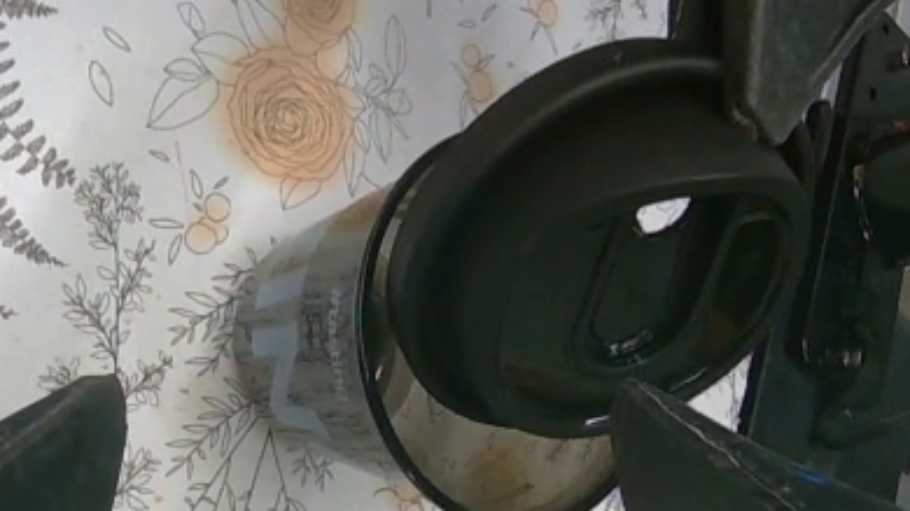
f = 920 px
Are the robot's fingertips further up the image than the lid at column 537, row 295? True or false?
False.
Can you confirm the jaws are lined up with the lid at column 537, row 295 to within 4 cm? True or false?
True.
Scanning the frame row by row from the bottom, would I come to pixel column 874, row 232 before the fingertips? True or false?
False.
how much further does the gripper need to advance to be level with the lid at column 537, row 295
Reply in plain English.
Only counting the approach direction, the lid at column 537, row 295 is forward of the fingertip plane by 1.9 cm.
